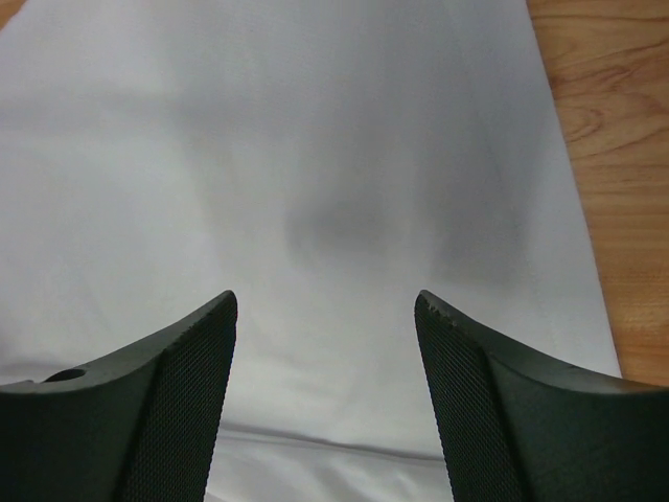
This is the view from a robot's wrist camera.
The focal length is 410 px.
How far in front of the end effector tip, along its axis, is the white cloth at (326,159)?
Roughly 0.042 m.
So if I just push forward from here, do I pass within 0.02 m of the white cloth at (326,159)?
Nope
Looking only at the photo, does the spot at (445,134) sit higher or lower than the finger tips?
Higher.
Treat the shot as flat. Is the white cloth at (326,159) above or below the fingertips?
Above.
